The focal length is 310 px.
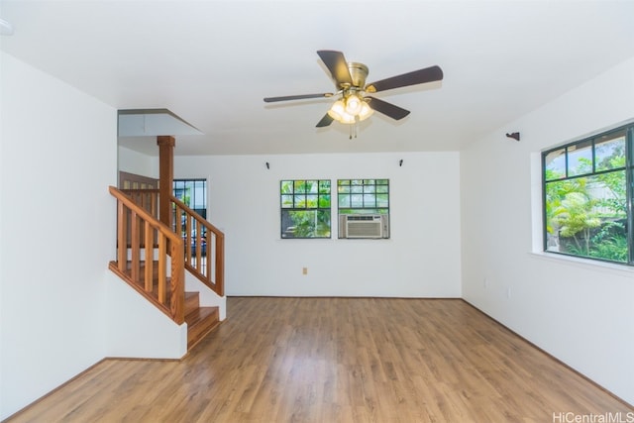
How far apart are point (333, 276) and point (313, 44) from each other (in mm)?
3922

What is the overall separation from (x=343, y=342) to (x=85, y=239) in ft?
8.70

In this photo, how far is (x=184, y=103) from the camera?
292cm

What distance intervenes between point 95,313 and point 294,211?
3.11 meters

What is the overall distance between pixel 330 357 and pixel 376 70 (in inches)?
99.4

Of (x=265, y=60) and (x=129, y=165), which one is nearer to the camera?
(x=265, y=60)

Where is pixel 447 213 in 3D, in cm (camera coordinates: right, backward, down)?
(216, -511, 3)

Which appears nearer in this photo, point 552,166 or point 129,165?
point 552,166

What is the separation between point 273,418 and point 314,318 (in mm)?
2053

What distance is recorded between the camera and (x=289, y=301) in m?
4.94

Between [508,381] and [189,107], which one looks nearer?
[508,381]

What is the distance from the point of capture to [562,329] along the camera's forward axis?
2.79 meters

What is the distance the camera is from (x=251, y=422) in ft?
6.58

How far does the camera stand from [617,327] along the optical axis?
2260mm

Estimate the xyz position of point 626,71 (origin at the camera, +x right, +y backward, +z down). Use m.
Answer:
(2.18, -2.16, -0.98)

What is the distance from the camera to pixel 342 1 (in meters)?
1.55

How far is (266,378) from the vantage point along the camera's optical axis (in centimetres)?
254

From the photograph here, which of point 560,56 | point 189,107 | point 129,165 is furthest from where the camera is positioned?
point 129,165

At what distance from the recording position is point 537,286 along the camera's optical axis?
3.15 m

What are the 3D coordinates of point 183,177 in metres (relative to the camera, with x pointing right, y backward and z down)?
(-2.34, -5.40, -0.59)

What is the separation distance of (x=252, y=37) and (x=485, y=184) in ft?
12.0

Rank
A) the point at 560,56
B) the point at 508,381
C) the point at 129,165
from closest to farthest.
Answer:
the point at 560,56 → the point at 508,381 → the point at 129,165

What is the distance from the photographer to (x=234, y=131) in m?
3.86
